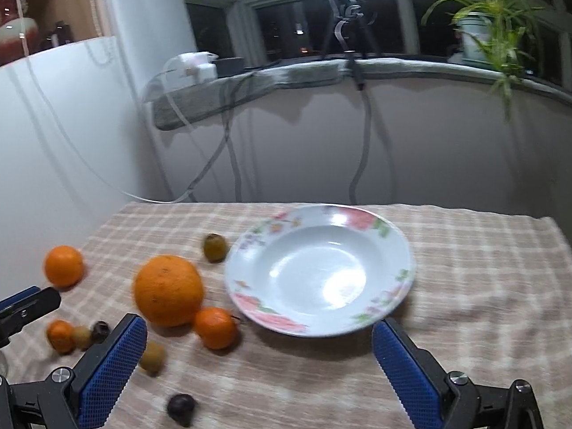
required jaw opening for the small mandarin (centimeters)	4.0
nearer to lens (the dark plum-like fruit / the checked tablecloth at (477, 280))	dark plum-like fruit
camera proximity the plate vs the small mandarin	small mandarin
